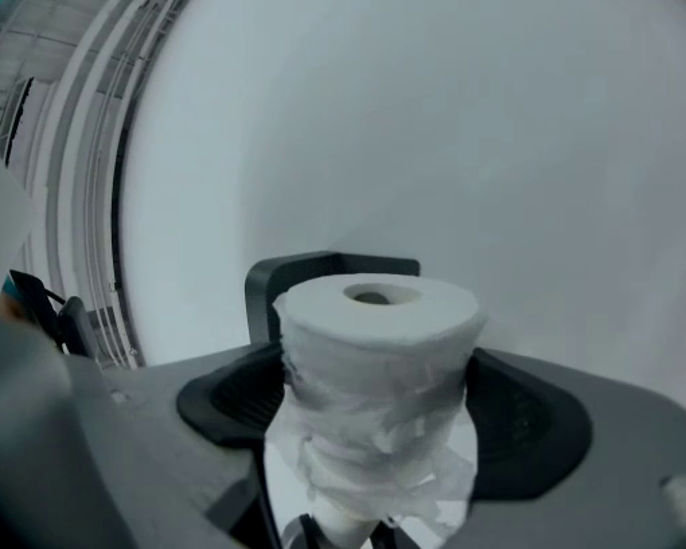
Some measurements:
- Check the photo: how much farther is the spot at pixel column 254, row 150 than the spot at pixel column 377, row 213? Measure in inches.
- That's about 2.4 inches.
- How much is the distance from the spot at pixel column 550, row 289 to the spot at pixel column 273, row 289? Measure in inches.
- Somewhere around 9.2 inches.
- How far back from the lens is the spot at pixel column 550, row 289? Measure in inches.
- The spot at pixel column 550, row 289 sits about 5.1 inches away.
